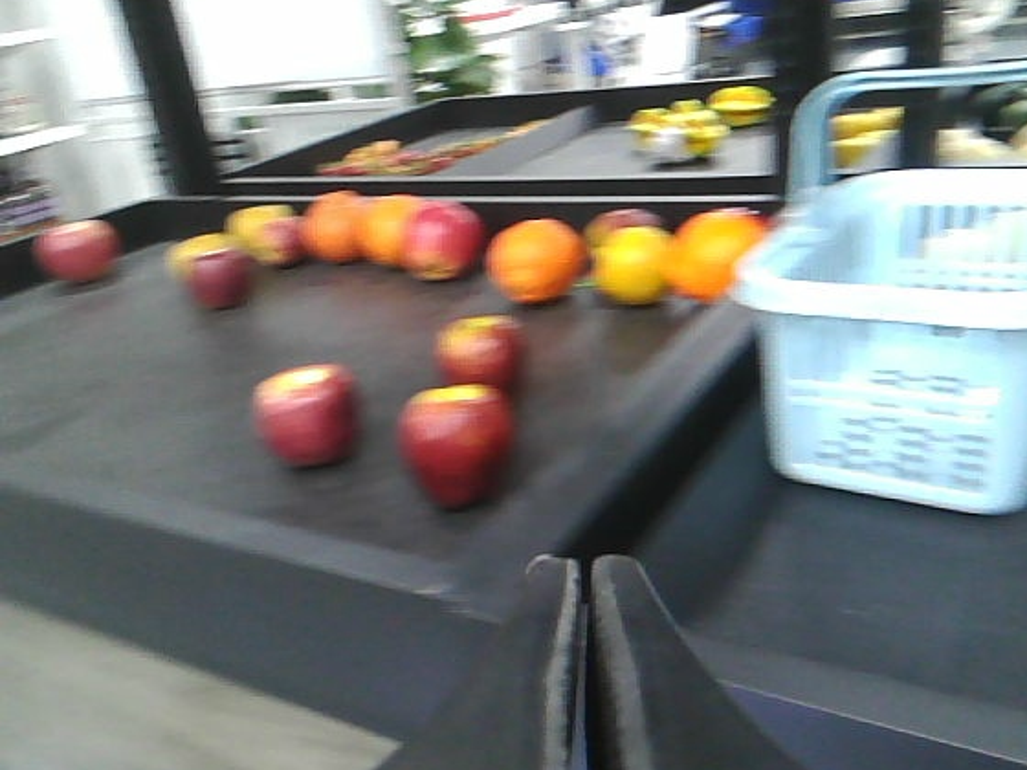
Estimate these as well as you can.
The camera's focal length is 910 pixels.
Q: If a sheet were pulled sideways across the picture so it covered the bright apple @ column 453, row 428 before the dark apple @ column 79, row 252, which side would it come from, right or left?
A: Right.
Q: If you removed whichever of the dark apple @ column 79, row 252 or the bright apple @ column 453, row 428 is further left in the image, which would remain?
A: The bright apple.
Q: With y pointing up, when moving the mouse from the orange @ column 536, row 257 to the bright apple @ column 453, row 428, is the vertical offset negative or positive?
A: Negative.
